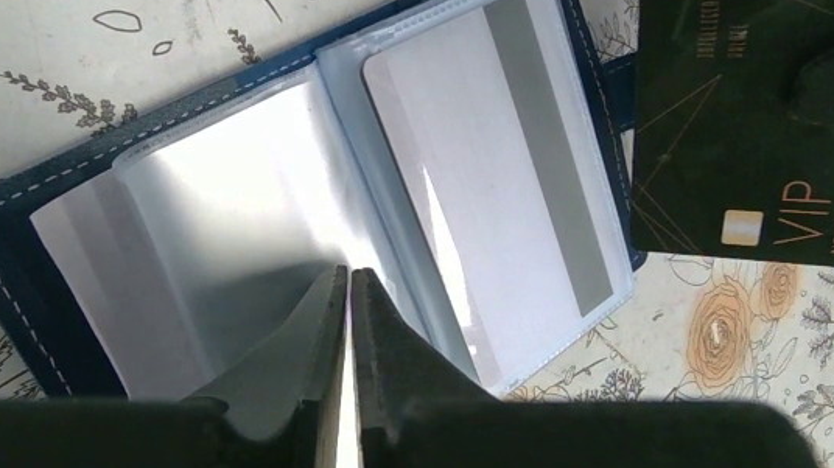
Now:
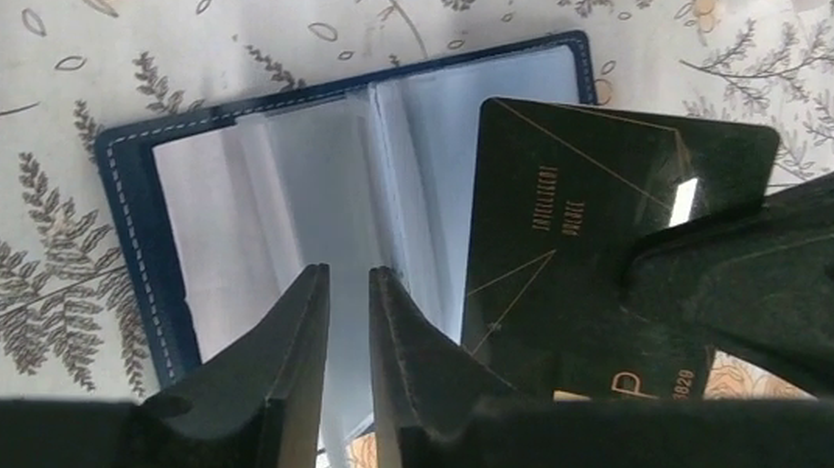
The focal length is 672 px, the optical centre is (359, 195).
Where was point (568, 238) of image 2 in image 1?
moved
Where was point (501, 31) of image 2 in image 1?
out of view
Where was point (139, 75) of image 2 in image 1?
out of view
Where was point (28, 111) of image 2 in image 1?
out of view
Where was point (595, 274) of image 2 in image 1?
moved
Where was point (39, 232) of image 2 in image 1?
out of view
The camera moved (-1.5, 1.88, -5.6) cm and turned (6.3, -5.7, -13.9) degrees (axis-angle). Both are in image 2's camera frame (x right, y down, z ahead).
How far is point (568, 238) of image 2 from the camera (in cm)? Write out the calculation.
Match in image 1: it moved, so can't triangulate
Depth ≈ 13.9 cm
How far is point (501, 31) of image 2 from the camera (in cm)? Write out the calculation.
Match in image 1: out of view, so can't triangulate
Depth ≈ 21.3 cm
